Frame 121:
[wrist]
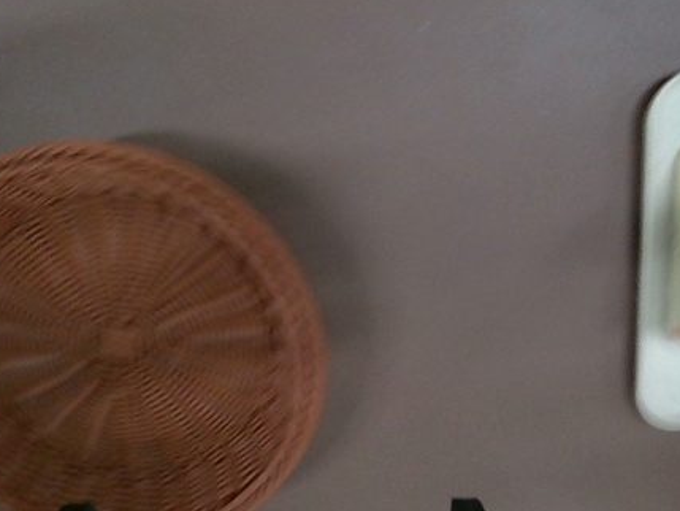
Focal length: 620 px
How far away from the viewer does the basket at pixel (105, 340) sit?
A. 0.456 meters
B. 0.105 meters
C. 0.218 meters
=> A
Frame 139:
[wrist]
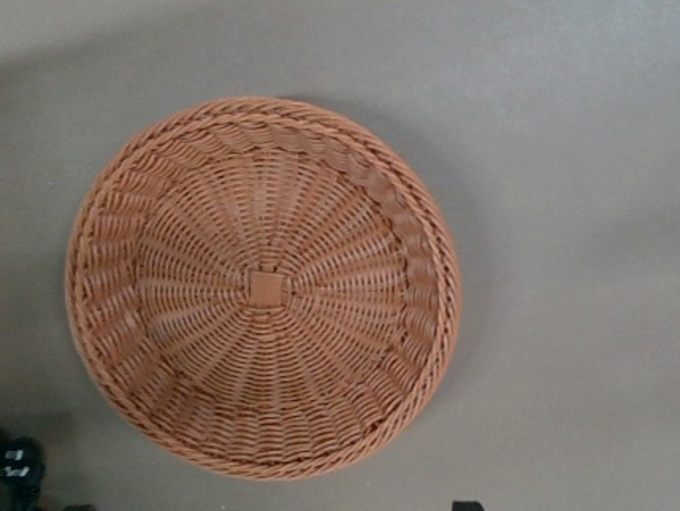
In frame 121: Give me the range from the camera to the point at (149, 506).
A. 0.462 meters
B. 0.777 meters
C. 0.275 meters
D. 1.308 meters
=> A
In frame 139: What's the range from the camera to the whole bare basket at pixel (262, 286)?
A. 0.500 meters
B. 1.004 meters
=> A
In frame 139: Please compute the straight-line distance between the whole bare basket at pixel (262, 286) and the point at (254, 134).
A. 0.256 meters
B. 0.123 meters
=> B
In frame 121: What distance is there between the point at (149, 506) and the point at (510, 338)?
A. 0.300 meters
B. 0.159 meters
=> A
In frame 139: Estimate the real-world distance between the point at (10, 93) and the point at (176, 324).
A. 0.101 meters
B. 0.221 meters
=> B
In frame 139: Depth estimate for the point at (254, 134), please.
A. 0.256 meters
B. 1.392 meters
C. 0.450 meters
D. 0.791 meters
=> C
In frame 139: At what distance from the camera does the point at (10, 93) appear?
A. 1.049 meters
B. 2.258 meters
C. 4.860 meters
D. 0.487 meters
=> D
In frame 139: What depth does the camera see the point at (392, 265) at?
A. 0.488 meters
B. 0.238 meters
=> A
